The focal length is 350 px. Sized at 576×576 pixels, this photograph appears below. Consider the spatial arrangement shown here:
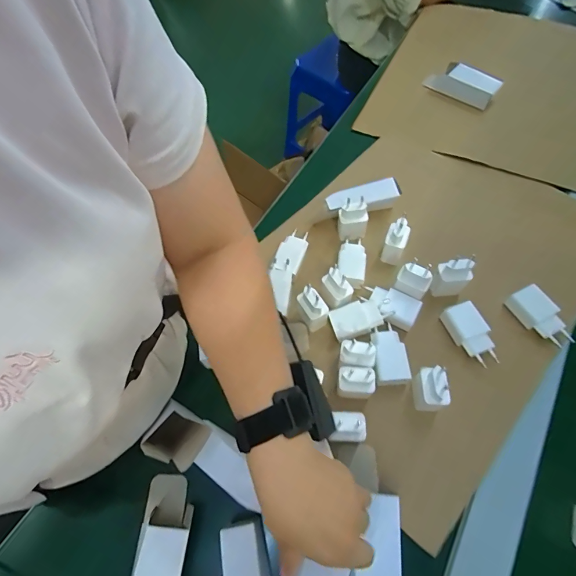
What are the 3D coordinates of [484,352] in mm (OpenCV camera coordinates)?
(239, 79, 423)

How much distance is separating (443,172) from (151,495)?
2.169 ft

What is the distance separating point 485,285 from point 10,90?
60.5 cm

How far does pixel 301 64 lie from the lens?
1.24 m

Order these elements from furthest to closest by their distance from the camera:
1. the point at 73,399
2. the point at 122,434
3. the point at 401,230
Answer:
the point at 401,230
the point at 122,434
the point at 73,399

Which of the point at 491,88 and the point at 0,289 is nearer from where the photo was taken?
the point at 0,289

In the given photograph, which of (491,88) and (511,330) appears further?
(491,88)

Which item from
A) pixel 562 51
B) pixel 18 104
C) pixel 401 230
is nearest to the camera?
pixel 18 104

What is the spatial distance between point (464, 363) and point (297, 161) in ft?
3.21

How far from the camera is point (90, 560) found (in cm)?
38.0

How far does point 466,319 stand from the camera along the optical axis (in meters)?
0.43

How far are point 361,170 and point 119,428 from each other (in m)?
0.67

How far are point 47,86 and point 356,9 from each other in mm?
1058

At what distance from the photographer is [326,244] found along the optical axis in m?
0.52

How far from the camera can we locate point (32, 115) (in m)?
0.14

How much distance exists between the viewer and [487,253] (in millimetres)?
529

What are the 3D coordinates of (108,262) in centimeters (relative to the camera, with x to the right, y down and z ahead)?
(-9.3, -1.3, 18.1)

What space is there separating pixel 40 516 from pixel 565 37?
1.23m

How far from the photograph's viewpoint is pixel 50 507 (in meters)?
0.40

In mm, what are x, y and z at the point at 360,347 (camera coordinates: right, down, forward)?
(80, 66, 386)

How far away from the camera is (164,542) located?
0.36m

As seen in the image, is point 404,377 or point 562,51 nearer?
point 404,377

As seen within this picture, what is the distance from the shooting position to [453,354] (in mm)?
443
